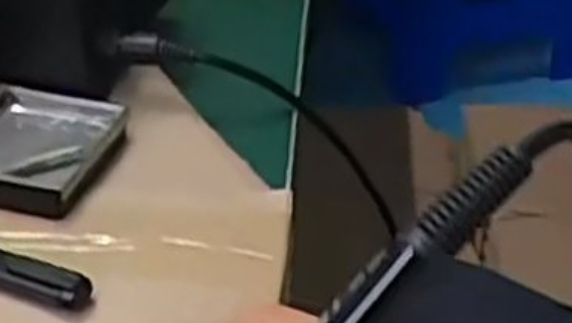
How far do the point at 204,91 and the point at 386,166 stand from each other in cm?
97.2

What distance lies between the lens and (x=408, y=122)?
4.758 ft

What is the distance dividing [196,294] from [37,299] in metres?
0.060

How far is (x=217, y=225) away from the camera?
430 mm

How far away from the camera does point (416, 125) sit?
147.6 centimetres

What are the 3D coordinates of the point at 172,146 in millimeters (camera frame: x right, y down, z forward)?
(-51, -7, 472)

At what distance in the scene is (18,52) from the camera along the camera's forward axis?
481mm

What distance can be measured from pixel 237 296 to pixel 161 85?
147 mm

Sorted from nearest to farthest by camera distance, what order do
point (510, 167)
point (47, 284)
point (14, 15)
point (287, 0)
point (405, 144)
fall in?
point (510, 167) < point (47, 284) < point (14, 15) < point (287, 0) < point (405, 144)

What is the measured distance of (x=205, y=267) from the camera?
0.413 m

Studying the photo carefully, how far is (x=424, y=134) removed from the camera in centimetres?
147.4

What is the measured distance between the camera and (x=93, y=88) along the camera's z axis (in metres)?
0.480

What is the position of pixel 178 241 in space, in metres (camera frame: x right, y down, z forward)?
(-0.043, 0.032, 0.422)

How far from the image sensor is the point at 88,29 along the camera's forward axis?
0.475 metres

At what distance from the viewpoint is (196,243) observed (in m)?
0.421

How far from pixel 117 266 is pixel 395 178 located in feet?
3.585

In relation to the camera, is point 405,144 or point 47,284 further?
point 405,144

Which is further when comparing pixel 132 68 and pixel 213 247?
pixel 132 68

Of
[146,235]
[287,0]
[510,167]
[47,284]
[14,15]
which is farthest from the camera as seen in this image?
[287,0]

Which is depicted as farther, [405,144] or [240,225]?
[405,144]

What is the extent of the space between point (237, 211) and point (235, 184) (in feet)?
0.054

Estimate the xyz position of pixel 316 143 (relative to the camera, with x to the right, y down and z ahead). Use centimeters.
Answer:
(1.5, -0.9, 52.6)

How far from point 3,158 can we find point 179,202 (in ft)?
0.268
